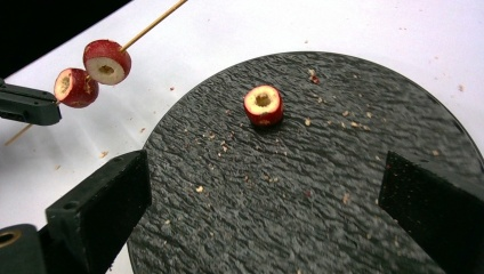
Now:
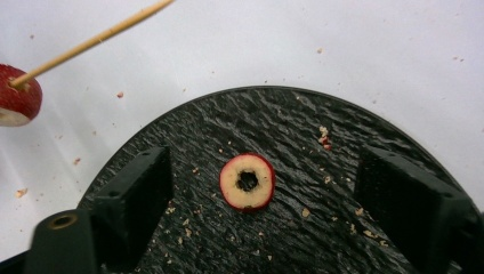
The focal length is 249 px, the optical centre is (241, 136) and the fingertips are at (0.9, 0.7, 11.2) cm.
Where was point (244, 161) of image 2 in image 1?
[260, 89]
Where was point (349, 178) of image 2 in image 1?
[336, 96]
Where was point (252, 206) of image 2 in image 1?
[268, 111]
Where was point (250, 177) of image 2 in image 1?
[264, 99]
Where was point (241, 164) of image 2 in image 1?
[257, 91]
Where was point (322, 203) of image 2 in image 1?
[319, 114]
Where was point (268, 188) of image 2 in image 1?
[277, 101]
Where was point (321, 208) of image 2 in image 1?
[318, 117]
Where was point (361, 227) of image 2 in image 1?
[348, 123]
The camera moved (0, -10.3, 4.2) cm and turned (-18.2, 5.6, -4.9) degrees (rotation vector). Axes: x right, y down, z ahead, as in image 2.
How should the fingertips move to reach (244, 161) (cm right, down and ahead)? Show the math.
Match in image 1: (260, 89)
Lens distortion: small
Without the rotation = (260, 89) rotated by (18.2, -5.6, 4.9) degrees = (244, 0)
Parallax in y = 0 - 161 = -161 px
Pixels from centre = 0 - 136 = -136 px
Depth = (focal length · move down - pixels from centre · move ahead) / parallax = (249 · (-10.3) - (-136) · 4.2) / (-161) = (-2564.7 - (-571.2)) / (-161) = -1993.5 / (-161) = 12.4 cm
Right of the camera = (x - centre x) · depth / focal length = (244 - 241) · 12.4 / 249 = 0.1 cm
Down from the camera = (y - centre y) · depth / focal length = (161 - 136) · 12.4 / 249 = 1.2 cm
From the fingertips = (right, down, depth) - fingertips = (0.1, 1.2, 12.4) - (0.9, 0.7, 11.2) = (-0.8, 0.5, 1.2) cm
Would closing now pinch that exact spot? maybe
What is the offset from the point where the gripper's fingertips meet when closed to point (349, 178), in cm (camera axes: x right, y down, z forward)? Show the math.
Match in image 1: (336, 96)
Lens distortion: small
Without the rotation = (336, 96) rotated by (18.2, -5.6, 4.9) degrees = (324, 19)
Parallax in y = 19 - 178 = -159 px
Pixels from centre = 19 - 136 = -117 px
Depth = (focal length · move down - pixels from centre · move ahead) / parallax = (249 · (-10.3) - (-117) · 4.2) / (-159) = (-2564.7 - (-491.4)) / (-159) = -2073.3 / (-159) = 13.0 cm
Right of the camera = (x - centre x) · depth / focal length = (349 - 241) · 13.0 / 249 = 5.6 cm
Down from the camera = (y - centre y) · depth / focal length = (178 - 136) · 13.0 / 249 = 2.2 cm
From the fingertips = (right, down, depth) - fingertips = (5.6, 2.2, 13.0) - (0.9, 0.7, 11.2) = (4.7, 1.5, 1.8) cm
Would closing now pinch that exact spot? no
